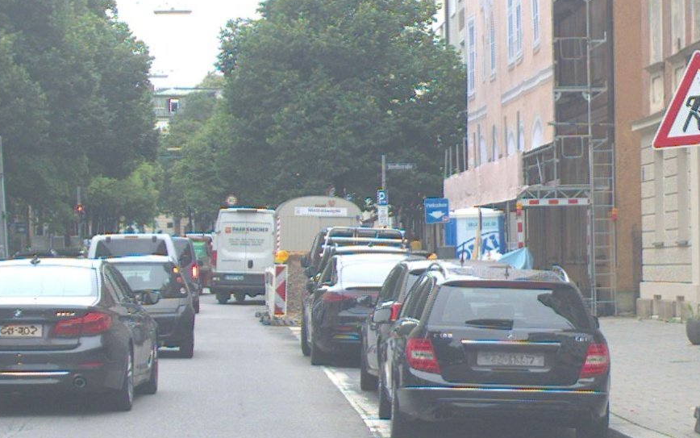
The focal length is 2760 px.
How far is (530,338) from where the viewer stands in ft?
70.9

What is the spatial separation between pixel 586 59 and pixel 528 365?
1787 inches

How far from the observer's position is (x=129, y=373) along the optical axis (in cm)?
2488

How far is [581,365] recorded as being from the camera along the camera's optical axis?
70.7 ft

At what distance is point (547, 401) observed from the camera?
22.0 m

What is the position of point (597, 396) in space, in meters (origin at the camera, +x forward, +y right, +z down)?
(21.50, 1.93, 1.37)

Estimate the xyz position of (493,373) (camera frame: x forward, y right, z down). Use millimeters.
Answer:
(21551, 1127, 1199)

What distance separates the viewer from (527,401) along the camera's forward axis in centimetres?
2145

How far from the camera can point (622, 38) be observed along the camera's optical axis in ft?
199

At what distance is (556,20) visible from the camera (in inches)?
2391

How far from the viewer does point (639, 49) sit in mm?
57329

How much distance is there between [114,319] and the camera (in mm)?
25296

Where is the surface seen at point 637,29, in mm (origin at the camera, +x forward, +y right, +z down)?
(57210, 5956, -3889)
